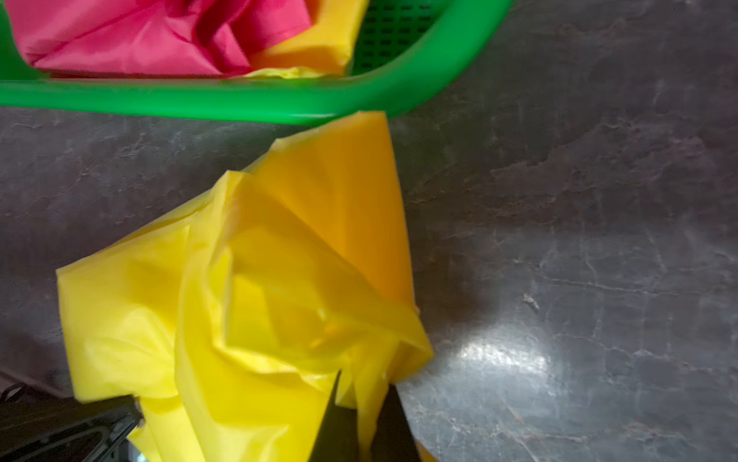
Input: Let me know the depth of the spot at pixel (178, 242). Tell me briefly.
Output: Its depth is about 5.1 in.
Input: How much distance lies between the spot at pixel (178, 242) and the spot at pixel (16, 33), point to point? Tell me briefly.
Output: About 7.6 in.
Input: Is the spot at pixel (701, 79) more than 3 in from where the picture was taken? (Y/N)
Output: Y
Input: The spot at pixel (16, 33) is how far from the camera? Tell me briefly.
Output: 7.1 in from the camera.
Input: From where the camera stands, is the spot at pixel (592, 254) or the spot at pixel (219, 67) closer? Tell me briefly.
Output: Should be the spot at pixel (219, 67).
